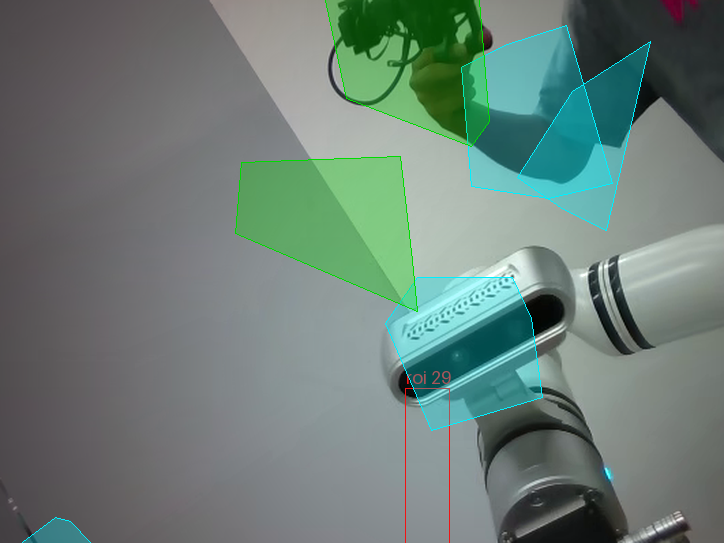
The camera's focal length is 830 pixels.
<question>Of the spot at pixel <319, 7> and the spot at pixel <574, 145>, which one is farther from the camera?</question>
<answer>spot at pixel <319, 7></answer>
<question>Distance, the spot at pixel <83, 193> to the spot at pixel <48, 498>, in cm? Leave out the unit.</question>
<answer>30.1</answer>
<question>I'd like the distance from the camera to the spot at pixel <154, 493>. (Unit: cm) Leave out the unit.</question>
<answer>80.7</answer>
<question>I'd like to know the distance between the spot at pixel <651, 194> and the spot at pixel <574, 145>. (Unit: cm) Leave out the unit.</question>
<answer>141.5</answer>
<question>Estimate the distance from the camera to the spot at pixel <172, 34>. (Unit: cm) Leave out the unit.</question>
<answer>84.2</answer>
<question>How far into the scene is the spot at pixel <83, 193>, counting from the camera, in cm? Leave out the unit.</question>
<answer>83.7</answer>
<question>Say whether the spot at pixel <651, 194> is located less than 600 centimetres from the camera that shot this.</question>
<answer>Yes</answer>
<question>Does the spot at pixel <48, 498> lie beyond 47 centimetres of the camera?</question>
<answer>Yes</answer>
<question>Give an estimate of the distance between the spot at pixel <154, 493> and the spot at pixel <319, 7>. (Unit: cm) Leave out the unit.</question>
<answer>193.1</answer>
